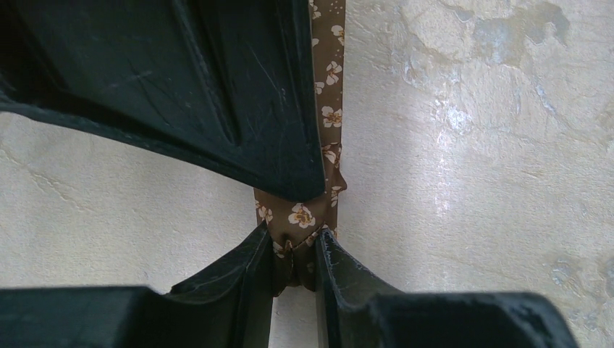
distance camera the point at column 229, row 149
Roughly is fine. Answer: 89 mm
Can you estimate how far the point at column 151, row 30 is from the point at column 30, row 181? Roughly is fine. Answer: 156 mm
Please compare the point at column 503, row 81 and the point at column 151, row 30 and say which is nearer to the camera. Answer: The point at column 151, row 30
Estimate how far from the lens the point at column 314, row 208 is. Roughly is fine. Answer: 116 mm
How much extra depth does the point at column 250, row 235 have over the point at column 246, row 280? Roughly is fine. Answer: 35 mm
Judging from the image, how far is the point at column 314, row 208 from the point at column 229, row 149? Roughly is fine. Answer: 41 mm
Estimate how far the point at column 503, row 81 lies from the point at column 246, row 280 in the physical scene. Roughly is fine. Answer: 155 mm
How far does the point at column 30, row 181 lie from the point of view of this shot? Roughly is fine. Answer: 167 mm
